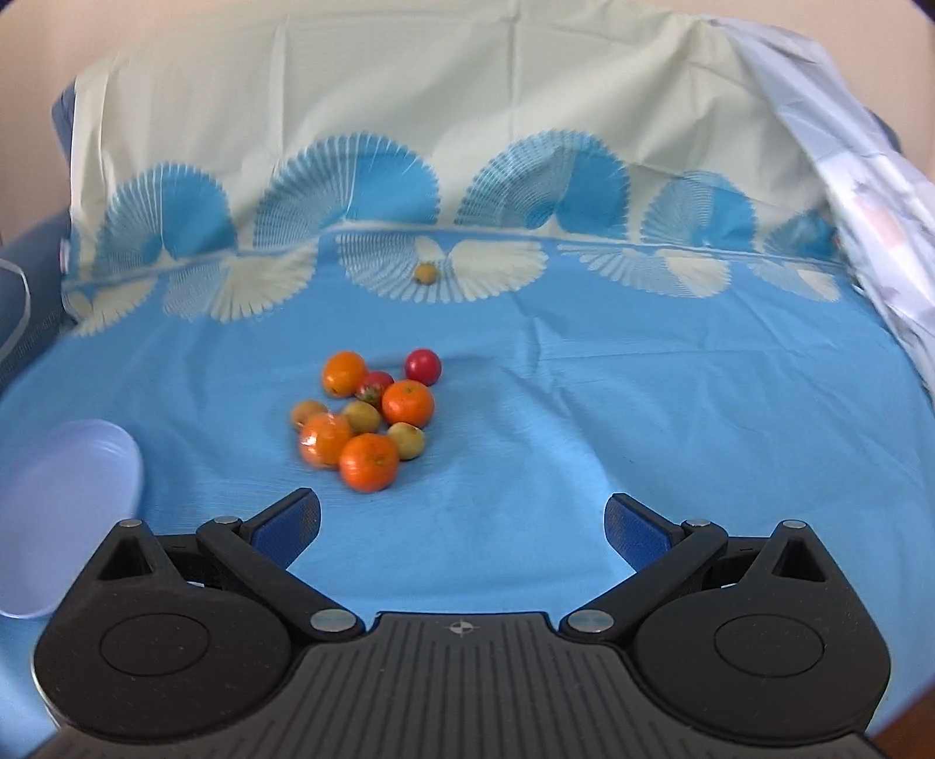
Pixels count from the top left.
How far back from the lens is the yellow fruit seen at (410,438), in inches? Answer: The yellow fruit seen at (410,438) sits about 11.3 in away.
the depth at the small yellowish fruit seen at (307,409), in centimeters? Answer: 30.9 cm.
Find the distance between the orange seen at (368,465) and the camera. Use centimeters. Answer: 26.2 cm from the camera.
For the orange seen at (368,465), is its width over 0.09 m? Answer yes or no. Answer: No
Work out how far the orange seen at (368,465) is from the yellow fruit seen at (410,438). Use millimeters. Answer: My estimate is 37 mm.
